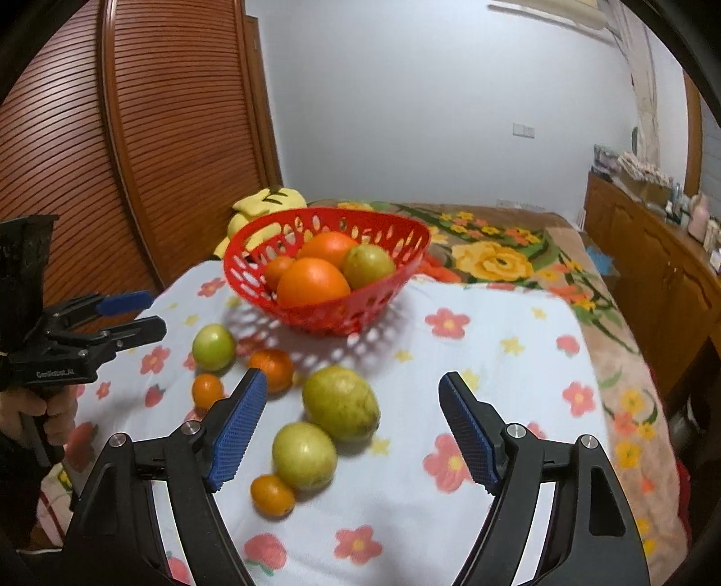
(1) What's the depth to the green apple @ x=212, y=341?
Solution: approx. 11 inches
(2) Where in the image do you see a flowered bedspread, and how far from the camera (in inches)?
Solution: x=495, y=257, 36 inches
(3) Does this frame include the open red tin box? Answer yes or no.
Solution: no
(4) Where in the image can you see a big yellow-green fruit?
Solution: x=340, y=403
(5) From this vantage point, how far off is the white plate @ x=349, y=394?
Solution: no white plate visible
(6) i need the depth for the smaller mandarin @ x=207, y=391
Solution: approx. 9 inches
